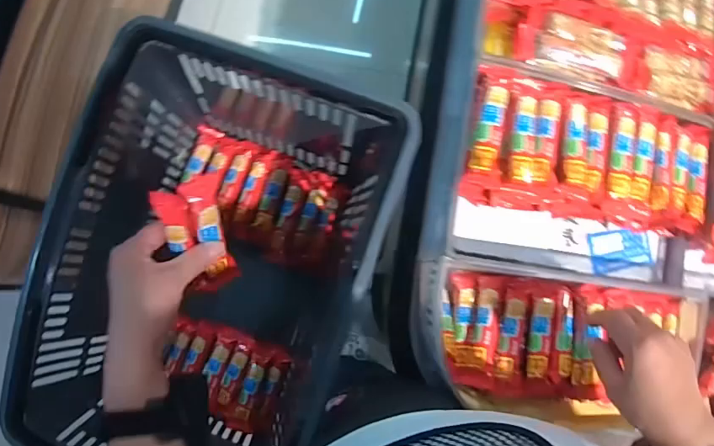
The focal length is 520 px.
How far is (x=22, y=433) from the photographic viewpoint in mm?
438

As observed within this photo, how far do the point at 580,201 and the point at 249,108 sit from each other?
0.456 meters

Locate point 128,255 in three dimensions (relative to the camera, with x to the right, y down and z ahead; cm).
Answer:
(-19.2, 2.7, 40.6)

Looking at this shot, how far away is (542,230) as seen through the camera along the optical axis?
540mm

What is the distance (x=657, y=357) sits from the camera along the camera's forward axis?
34.2cm

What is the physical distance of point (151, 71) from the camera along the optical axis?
1.805ft

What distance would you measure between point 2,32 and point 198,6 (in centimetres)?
78.1

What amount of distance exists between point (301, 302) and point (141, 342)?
0.343 meters

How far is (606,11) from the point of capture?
0.474 metres

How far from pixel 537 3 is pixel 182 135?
1.510ft

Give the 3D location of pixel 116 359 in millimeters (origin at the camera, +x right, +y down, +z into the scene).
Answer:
(-193, 107, 372)

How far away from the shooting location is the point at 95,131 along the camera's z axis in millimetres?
478

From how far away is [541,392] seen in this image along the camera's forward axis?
19.93 inches

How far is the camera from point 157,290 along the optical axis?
0.396m

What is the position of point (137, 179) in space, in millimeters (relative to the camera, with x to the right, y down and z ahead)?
(-264, -51, 582)

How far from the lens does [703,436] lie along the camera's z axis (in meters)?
0.311
